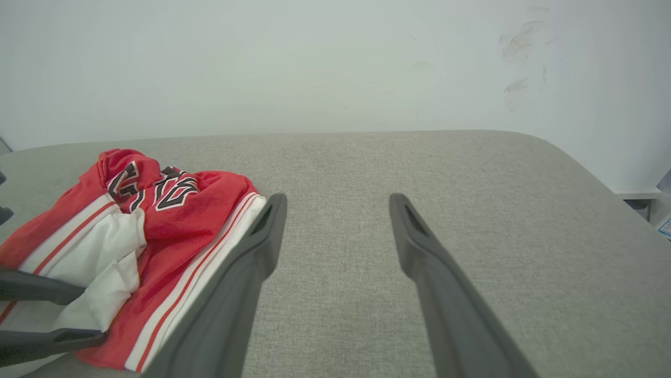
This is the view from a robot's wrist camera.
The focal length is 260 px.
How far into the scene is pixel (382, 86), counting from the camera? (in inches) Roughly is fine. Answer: ~22 inches
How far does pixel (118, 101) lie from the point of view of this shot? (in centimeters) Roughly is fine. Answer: ~62 centimeters
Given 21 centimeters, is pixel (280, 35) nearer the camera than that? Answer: no
